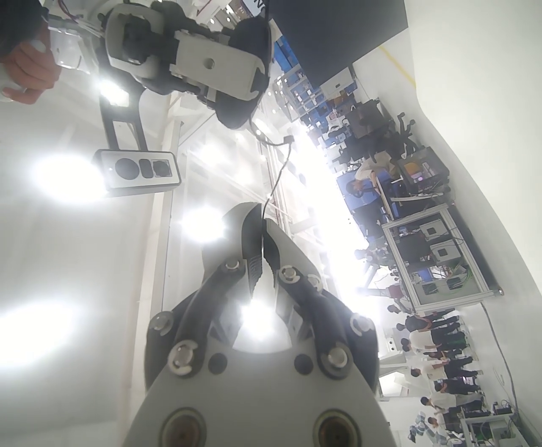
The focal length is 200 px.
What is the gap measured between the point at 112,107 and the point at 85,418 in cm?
442.6

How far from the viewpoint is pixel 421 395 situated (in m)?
3.91

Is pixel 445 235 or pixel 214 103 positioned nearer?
pixel 214 103

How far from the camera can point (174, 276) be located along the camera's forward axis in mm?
4099

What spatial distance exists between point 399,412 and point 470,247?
14.189 feet

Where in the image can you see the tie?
(276, 183)

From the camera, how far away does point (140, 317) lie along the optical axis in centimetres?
361.5

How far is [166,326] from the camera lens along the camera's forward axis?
2.86 inches

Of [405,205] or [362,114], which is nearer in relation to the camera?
[405,205]

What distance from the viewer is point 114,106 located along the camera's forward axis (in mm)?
175

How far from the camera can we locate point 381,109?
3.82 meters

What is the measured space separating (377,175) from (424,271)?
4.771ft

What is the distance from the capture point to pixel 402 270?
2.66 metres

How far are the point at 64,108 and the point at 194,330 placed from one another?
560.7 centimetres

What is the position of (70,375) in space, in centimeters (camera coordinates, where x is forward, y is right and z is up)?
(257.2, -272.2, -214.8)

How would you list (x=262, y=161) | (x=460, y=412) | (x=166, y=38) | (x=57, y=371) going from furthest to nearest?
(x=262, y=161)
(x=460, y=412)
(x=57, y=371)
(x=166, y=38)

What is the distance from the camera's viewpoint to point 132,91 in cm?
17.7

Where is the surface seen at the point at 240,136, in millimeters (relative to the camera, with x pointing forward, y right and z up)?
(6778, -765, 2931)
